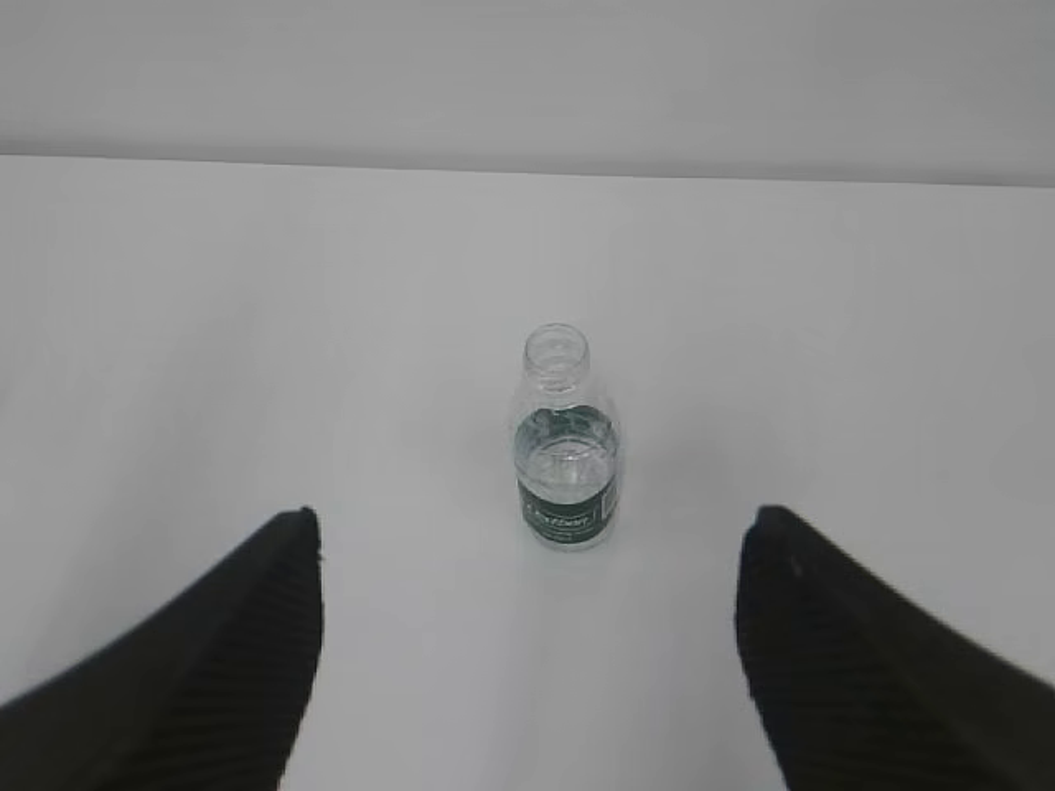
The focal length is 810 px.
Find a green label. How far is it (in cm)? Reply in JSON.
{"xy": [572, 523], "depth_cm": 44.3}
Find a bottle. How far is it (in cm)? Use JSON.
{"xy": [562, 424], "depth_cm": 39.6}
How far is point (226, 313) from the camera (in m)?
0.614
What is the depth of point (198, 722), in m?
0.079
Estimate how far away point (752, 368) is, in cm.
55.4
